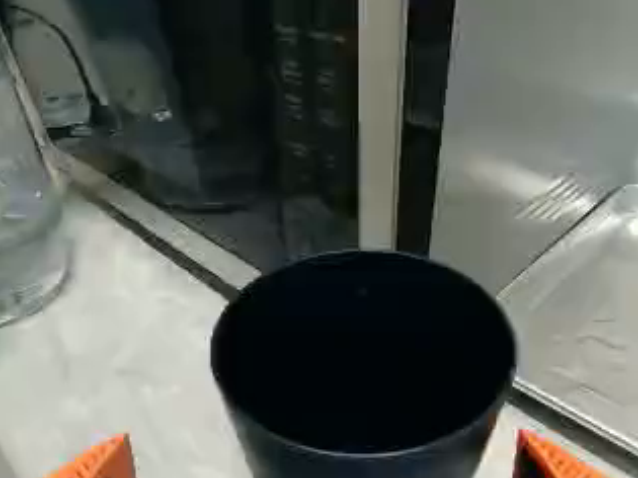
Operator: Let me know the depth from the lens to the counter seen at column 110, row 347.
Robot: 38.2 cm
